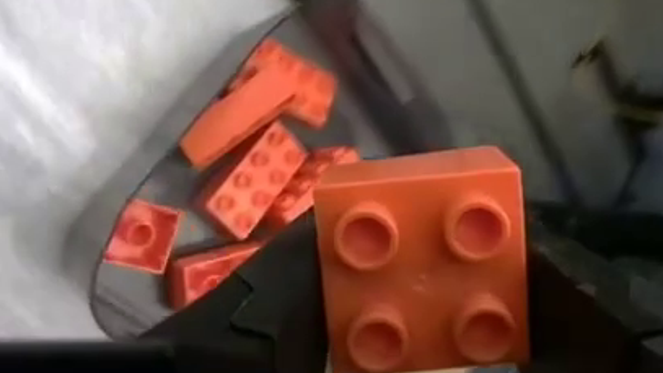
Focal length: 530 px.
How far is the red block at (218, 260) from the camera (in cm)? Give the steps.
Real size ~ 4.7 cm
Edge pixels: (168, 290), (245, 244)
Size in the image = sqrt((245 - 168)**2 + (290 - 244)**2) = 90 px
Depth = focal length * real size / size in the image = 530 * 4.7 / 90 = 27.7 cm
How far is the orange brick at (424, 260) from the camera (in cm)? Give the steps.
Real size ~ 3.4 cm
Edge pixels: (413, 157), (436, 368)
Size in the image = sqrt((436 - 413)**2 + (368 - 157)**2) = 212 px
Depth = focal length * real size / size in the image = 530 * 3.4 / 212 = 8.5 cm
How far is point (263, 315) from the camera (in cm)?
6.3
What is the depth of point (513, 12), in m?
1.99
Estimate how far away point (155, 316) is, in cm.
28.7
